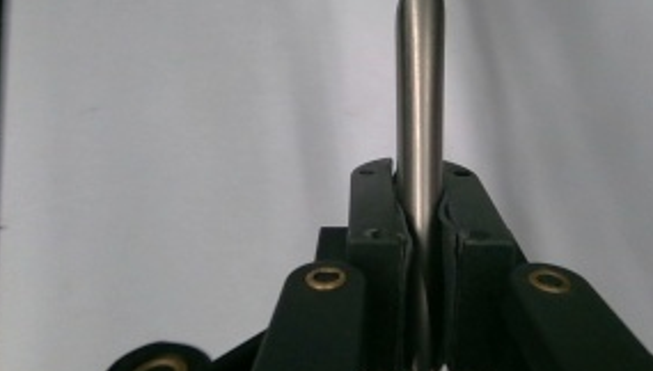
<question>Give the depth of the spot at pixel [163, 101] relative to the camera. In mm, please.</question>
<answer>Approximately 168mm.</answer>
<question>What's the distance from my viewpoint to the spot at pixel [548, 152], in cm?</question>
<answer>Approximately 14.6cm.</answer>
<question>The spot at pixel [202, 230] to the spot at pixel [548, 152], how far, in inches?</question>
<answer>Approximately 4.2in.</answer>
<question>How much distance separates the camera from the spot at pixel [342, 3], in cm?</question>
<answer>Approximately 17.1cm.</answer>
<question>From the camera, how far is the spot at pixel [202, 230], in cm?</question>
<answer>Approximately 15.3cm.</answer>
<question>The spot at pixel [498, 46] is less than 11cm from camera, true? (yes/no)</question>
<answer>No.</answer>
